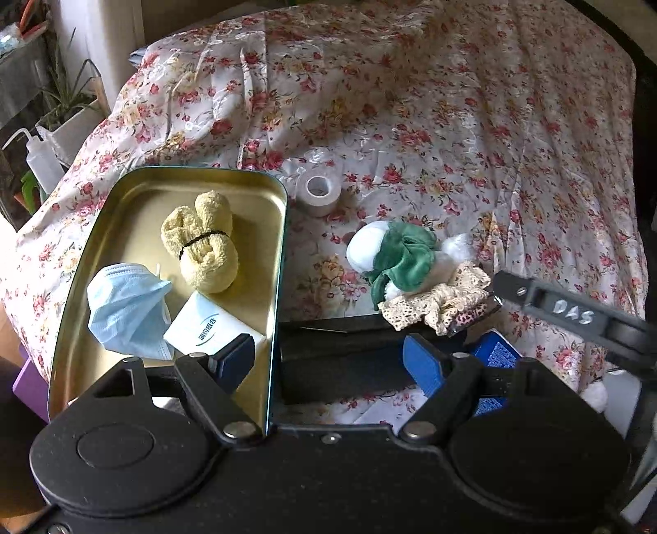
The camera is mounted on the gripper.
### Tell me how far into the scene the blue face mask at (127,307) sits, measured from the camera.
About 0.204 m.

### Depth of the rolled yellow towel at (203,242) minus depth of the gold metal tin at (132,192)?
About -0.049 m.

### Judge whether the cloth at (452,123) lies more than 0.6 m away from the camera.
No.

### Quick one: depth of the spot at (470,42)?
About 0.491 m.

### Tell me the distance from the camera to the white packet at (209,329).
About 0.228 m.

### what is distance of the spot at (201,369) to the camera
About 0.087 m.

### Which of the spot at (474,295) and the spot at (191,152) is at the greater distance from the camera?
The spot at (191,152).

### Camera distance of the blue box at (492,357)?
About 0.241 m.

